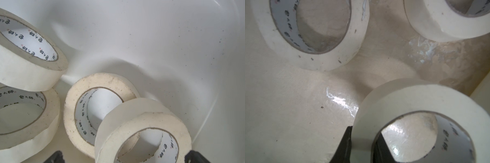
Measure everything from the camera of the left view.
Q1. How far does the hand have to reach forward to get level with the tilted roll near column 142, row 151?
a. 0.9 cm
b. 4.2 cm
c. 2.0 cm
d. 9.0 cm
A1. d

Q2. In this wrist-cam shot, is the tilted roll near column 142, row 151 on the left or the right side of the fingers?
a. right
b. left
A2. a

